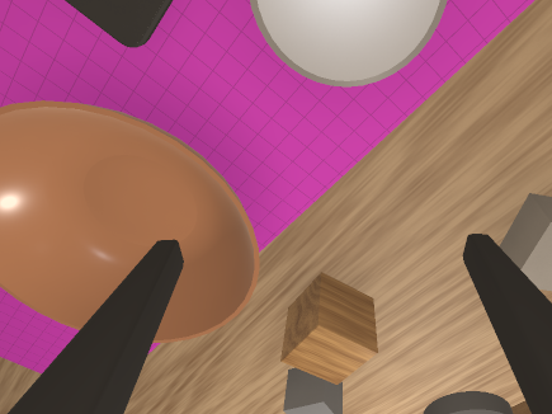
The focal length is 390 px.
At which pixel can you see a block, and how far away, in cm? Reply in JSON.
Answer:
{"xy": [330, 330], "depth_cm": 25.9}

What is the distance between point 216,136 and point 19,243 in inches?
5.86

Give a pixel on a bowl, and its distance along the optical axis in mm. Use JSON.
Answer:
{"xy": [95, 212], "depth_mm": 286}

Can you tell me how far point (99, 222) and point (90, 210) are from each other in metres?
0.011

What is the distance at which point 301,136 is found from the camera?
0.234 meters

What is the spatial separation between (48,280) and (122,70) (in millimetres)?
156

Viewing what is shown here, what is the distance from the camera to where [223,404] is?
42.5 centimetres

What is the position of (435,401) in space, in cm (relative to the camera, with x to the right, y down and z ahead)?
(16.1, 19.5, 37.6)

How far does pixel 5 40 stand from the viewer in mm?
228

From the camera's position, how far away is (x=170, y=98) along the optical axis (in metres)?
0.233

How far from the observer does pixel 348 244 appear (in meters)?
0.278

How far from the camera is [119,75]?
0.754 feet

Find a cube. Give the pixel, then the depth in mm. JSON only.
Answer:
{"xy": [312, 400], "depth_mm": 336}

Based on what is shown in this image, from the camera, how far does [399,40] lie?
0.162 metres

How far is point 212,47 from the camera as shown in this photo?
212mm

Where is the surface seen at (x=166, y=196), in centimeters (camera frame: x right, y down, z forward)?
(-7.1, -0.8, 26.9)
